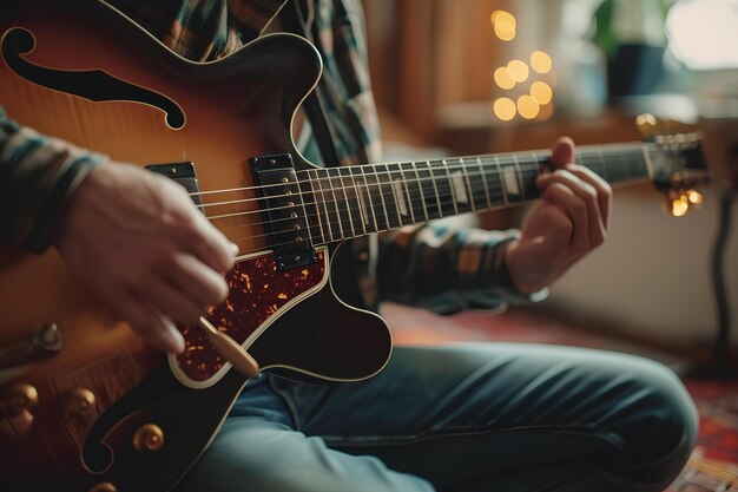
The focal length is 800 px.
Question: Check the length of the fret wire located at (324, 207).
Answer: 6.1cm

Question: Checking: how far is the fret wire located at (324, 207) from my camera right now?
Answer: 67.3cm

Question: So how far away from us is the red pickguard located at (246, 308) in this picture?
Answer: 62.8cm

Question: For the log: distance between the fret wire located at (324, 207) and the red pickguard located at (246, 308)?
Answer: 11.0cm

